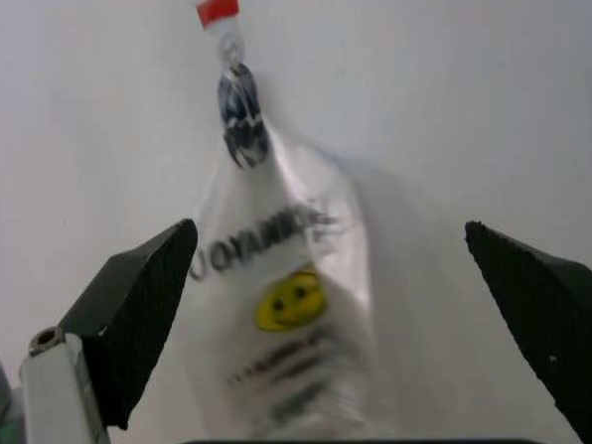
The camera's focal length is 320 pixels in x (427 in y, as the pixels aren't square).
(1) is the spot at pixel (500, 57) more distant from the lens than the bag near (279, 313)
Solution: no
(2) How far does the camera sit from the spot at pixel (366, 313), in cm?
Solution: 34.4 cm
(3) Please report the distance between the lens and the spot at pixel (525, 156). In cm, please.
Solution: 38.4 cm
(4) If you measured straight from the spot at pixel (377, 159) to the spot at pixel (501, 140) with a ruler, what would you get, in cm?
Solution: 14.6 cm
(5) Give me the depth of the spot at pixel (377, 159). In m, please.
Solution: 0.423 m
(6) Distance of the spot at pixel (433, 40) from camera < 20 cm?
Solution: no
